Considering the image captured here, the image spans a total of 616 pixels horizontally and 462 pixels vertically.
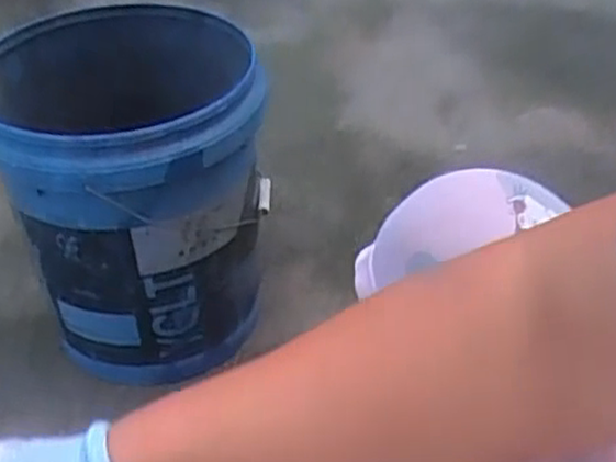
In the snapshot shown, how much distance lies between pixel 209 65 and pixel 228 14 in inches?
50.99

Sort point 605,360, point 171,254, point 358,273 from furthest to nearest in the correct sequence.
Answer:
point 171,254 > point 358,273 > point 605,360

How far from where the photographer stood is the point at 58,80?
1.036m

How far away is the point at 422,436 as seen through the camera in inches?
14.50

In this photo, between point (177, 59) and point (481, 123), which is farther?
point (481, 123)

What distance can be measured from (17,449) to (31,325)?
30.67 inches

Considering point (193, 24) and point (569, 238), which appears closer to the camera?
point (569, 238)

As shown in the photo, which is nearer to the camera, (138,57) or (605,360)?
(605,360)

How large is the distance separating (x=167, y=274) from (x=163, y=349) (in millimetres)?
133

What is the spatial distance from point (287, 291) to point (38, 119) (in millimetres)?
452

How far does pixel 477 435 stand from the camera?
365 mm

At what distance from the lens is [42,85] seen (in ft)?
3.375

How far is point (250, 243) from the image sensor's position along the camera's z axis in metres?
1.022

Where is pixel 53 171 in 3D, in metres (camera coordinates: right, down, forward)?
(-0.245, -0.057, 0.800)

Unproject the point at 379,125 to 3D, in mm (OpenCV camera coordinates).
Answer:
(142, -209, 1615)

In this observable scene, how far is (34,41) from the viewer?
0.975 m

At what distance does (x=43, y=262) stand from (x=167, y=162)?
0.785ft

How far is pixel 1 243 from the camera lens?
48.45 inches

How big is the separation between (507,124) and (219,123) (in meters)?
0.949

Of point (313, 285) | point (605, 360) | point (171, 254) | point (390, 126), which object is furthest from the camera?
point (390, 126)

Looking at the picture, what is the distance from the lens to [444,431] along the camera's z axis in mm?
366

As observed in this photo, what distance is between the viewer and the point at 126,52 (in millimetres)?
1017

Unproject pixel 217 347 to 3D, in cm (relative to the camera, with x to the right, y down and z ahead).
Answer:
(-11.7, 15.2, 107.9)
